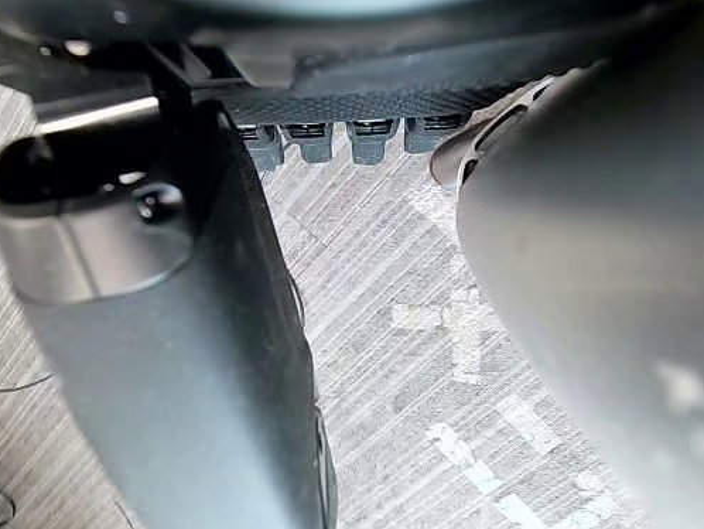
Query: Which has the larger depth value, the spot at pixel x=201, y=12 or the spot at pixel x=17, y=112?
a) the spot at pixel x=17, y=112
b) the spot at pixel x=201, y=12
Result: a)
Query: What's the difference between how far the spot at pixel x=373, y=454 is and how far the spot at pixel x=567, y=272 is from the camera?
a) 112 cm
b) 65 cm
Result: b)
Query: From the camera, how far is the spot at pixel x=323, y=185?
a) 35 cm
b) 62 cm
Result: b)
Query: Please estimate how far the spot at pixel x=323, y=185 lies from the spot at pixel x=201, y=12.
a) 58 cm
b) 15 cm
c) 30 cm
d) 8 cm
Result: a)
